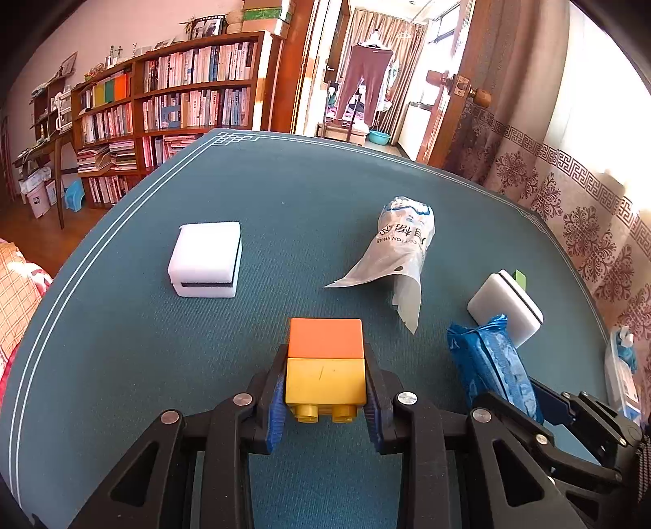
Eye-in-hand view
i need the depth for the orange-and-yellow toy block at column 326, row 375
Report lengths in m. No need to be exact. 0.09m
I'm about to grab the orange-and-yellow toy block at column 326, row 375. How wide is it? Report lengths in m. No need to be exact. 0.03m
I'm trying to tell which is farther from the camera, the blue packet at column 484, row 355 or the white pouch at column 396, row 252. the white pouch
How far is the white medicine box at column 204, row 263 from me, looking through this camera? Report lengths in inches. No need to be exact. 6in
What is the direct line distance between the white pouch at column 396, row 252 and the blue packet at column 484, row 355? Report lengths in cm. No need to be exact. 9cm
